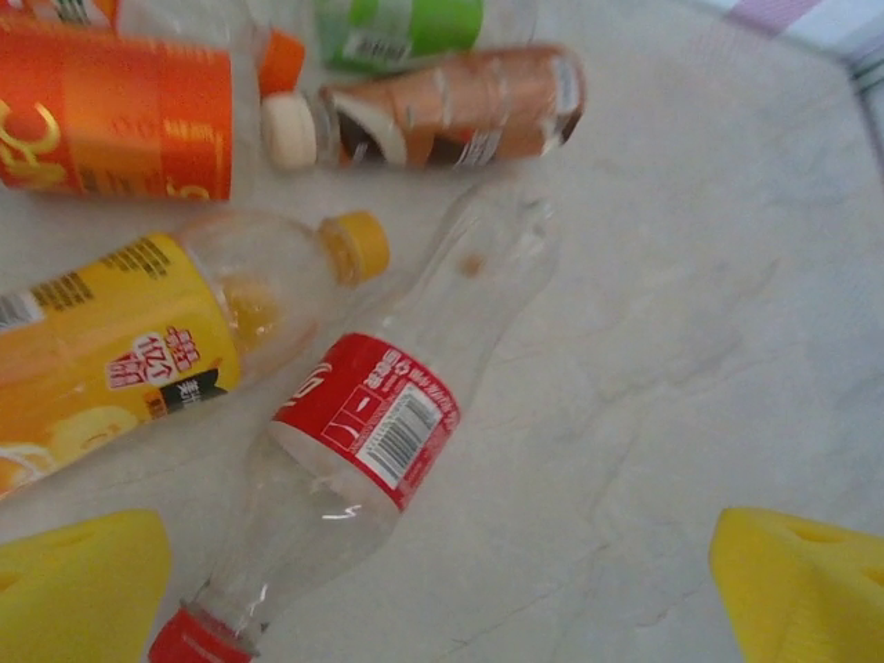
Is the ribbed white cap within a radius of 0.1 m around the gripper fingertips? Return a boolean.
False

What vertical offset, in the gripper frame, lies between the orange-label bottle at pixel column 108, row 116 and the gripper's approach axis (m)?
0.059 m up relative to the gripper axis.

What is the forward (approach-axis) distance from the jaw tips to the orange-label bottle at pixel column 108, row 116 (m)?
Roughly 0.127 m ahead of the tips.

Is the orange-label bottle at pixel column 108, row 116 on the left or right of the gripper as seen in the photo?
Should be left.

